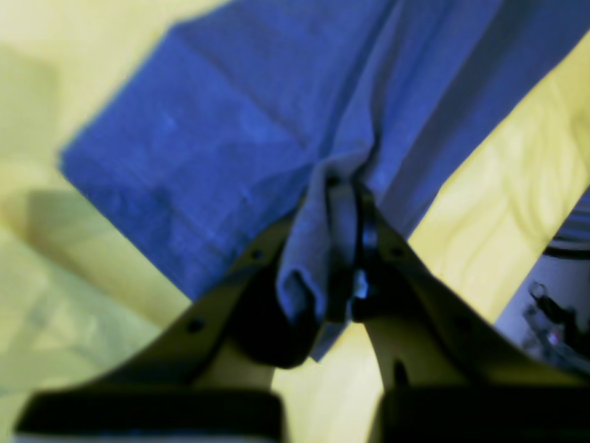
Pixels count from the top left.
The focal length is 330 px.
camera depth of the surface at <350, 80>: 161mm.
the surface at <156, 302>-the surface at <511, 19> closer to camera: The surface at <156, 302>.
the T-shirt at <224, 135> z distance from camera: 164mm.
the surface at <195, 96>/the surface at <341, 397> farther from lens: The surface at <341, 397>.
